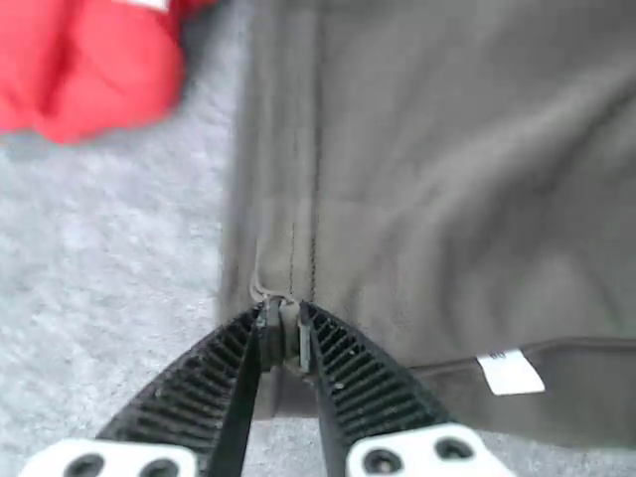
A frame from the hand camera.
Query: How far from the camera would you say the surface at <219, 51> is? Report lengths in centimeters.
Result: I'd say 15.0 centimeters.
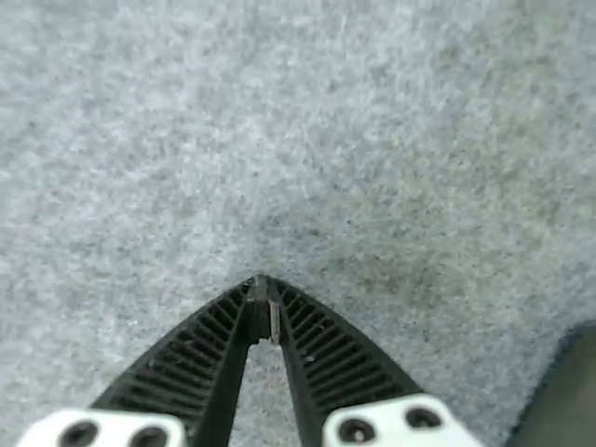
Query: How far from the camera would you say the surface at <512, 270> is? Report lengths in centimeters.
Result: I'd say 12.2 centimeters.
